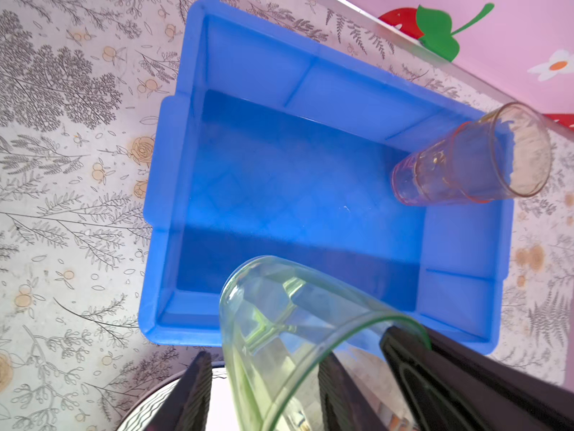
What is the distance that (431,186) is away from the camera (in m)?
0.29

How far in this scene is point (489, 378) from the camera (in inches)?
3.37

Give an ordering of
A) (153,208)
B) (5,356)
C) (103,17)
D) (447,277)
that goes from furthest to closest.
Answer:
1. (447,277)
2. (103,17)
3. (5,356)
4. (153,208)

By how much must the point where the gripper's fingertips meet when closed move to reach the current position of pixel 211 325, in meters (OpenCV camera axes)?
(-0.050, 0.025, 0.089)

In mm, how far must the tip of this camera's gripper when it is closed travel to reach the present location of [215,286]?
188

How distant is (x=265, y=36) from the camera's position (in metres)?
0.20

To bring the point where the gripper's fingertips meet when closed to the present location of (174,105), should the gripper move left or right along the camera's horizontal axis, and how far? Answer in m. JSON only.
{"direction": "left", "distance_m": 0.075}

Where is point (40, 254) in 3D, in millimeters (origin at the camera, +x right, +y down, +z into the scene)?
(-240, 35, 213)

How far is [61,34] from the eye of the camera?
0.755 ft

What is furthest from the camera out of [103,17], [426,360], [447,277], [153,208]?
[447,277]

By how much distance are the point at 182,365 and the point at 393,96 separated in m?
0.35

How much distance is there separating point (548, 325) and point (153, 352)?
665mm

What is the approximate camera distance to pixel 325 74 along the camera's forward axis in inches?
9.35

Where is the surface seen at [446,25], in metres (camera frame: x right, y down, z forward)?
(0.232, -0.261, 0.389)

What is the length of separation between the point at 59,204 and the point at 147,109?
12.6 centimetres

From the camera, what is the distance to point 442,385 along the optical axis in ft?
0.28

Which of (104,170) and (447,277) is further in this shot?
(447,277)

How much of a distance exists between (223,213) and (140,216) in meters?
0.09

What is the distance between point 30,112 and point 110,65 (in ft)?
0.29

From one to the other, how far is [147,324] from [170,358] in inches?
4.77

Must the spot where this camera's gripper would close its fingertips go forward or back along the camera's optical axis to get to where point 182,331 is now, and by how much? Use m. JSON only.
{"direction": "forward", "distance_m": 0.075}

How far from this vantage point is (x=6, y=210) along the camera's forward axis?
20.6 cm

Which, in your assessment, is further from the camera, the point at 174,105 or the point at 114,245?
the point at 114,245

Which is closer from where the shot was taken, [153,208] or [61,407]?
[153,208]

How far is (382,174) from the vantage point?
1.153 ft

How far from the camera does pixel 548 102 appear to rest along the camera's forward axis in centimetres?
49.8

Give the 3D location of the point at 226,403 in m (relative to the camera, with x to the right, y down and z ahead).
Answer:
(-0.067, 0.192, 0.251)
